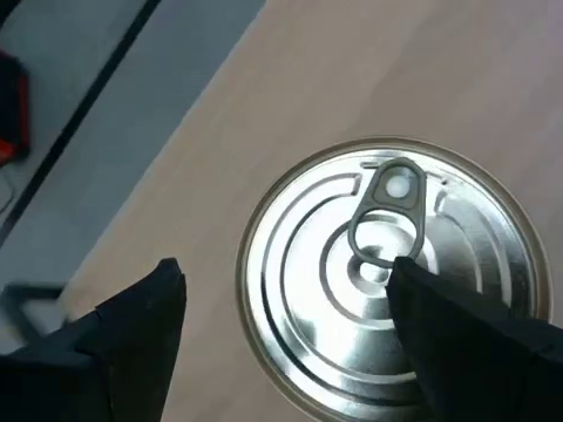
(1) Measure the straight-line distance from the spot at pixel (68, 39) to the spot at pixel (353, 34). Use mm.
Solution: 1500mm
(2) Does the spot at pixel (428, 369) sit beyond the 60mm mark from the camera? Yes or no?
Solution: Yes
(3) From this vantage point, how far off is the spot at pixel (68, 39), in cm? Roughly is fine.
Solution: 132cm
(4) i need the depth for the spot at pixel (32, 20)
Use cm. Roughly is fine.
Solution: 140cm
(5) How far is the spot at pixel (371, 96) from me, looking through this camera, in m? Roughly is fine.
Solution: 0.18m
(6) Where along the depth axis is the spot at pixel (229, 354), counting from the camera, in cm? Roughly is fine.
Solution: 18cm
